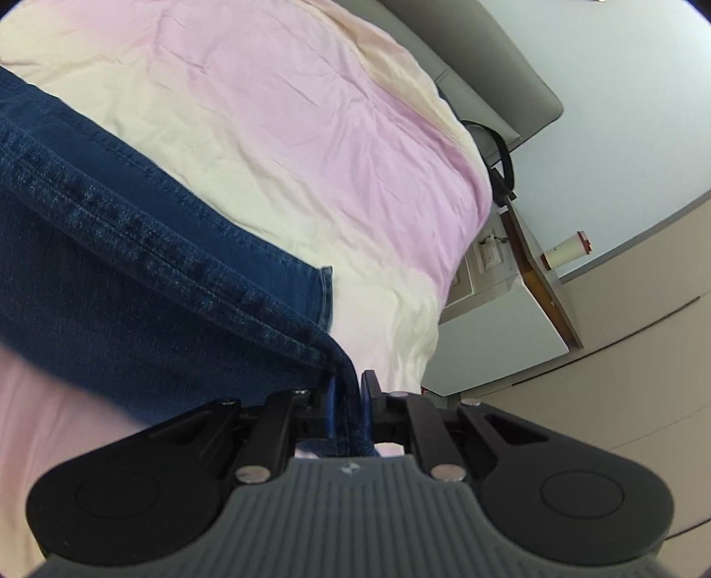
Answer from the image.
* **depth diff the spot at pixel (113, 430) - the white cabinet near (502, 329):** -958 millimeters
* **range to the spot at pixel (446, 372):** 1416 millimeters
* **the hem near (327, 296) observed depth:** 384 millimeters
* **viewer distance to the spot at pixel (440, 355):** 1302 millimeters
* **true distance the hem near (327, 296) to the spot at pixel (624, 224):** 1559 millimeters
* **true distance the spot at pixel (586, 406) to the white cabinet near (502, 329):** 559 millimeters
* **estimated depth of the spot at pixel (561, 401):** 1206 millimeters
